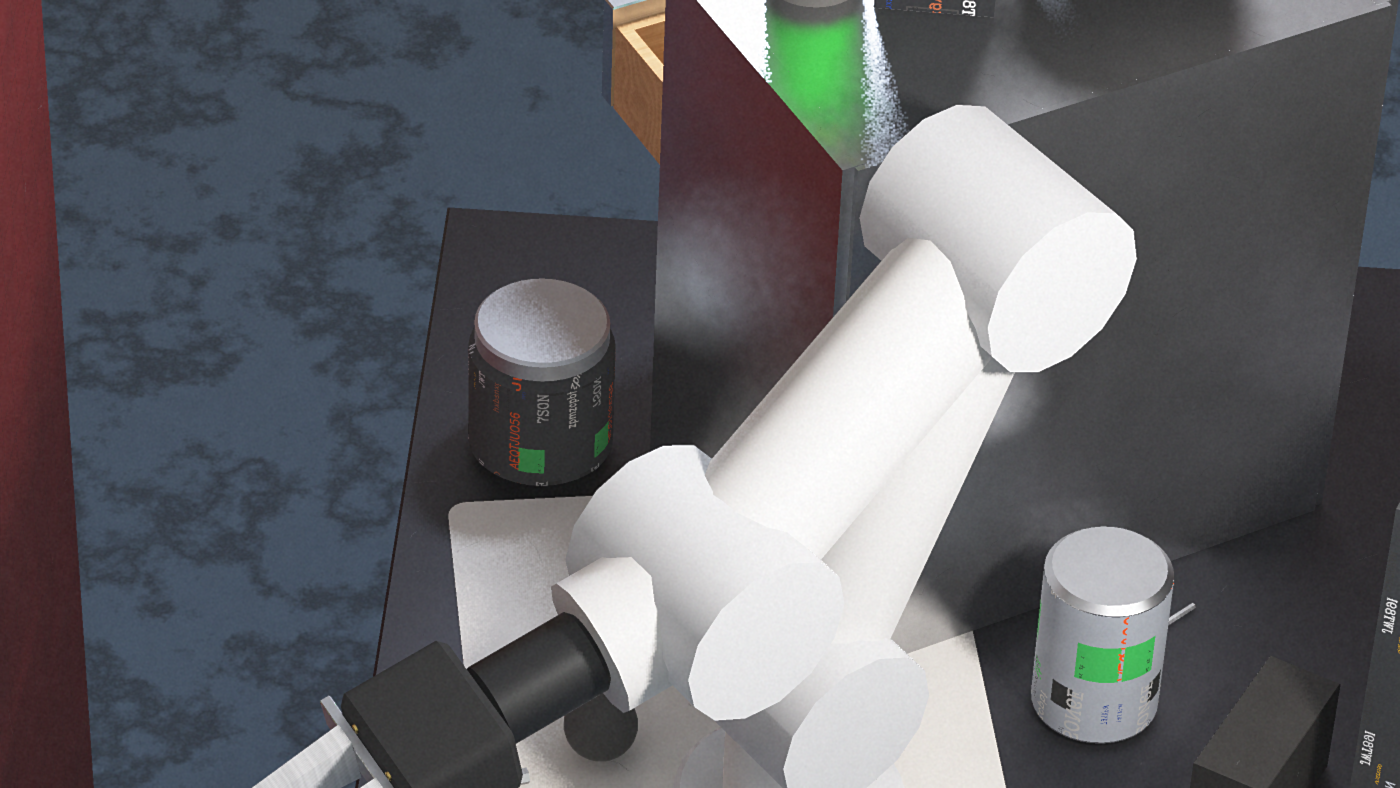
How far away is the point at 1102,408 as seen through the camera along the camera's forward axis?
9.670ft

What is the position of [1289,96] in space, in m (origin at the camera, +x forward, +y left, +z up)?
(2.857, -0.330, 0.167)

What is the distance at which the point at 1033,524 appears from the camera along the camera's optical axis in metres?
2.98

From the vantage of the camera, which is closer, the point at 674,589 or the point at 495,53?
the point at 674,589

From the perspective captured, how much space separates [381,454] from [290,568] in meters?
0.15

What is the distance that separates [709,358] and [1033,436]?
0.641 feet

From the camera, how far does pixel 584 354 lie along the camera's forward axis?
304.2 cm

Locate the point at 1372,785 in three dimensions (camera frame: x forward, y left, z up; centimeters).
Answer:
(285.1, -37.6, -21.9)

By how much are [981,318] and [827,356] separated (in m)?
0.08

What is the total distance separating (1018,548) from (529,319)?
0.33 m

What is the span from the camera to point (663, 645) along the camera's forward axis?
8.540 ft

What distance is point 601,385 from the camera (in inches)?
120.63

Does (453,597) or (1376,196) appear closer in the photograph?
(453,597)

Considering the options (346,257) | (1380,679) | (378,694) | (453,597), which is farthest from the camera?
(346,257)

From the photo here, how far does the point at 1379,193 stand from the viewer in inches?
174.75

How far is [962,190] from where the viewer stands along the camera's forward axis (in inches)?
104.39

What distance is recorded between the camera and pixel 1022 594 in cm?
301.8

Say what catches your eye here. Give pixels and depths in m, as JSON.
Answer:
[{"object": "ball", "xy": [600, 730], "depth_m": 2.897}, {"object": "can", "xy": [1101, 634], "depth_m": 2.887}]
